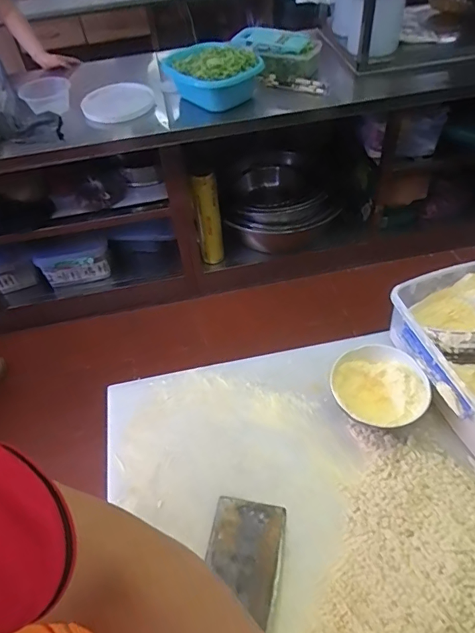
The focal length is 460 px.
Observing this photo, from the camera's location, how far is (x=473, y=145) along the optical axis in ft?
5.609

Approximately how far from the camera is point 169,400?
30.63 inches

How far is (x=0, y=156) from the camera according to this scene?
1.374 m

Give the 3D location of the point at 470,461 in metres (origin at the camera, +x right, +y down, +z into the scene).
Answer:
(0.340, 0.211, 0.672)

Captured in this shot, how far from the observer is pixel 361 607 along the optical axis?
1.824ft

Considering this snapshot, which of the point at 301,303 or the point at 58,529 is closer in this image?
the point at 58,529

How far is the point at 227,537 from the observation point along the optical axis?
0.631m

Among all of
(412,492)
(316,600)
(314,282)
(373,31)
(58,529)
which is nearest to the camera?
(58,529)

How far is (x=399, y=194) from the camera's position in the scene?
6.072 feet

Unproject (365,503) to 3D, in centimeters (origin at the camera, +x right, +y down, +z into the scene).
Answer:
(17.8, 26.0, 64.0)

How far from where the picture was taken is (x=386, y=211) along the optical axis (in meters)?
1.907

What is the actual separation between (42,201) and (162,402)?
115.2 centimetres

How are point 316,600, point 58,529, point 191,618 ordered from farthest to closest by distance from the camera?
point 316,600 → point 191,618 → point 58,529

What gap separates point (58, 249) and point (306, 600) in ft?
4.976

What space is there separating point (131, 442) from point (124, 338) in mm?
1311

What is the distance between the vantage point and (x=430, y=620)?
0.517m

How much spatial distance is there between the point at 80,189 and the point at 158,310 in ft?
1.927

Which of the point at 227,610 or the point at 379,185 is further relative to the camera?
the point at 379,185

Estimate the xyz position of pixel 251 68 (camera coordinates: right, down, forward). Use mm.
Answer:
(43, -780, 1449)

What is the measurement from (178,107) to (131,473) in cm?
128.0

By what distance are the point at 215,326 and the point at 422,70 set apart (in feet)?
4.109

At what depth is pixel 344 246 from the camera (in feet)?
6.545

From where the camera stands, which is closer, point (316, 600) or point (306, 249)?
point (316, 600)
